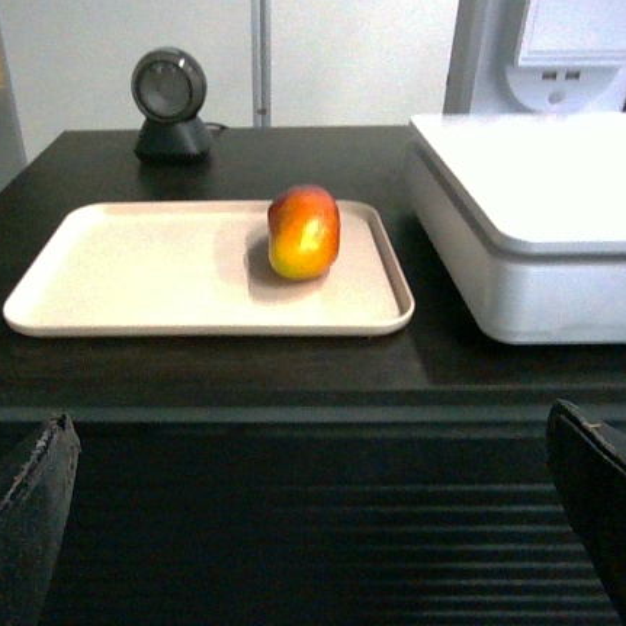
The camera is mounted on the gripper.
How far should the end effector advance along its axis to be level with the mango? Around 335 mm
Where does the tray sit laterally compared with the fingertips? Left: 103 mm
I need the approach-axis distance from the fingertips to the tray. Around 338 mm
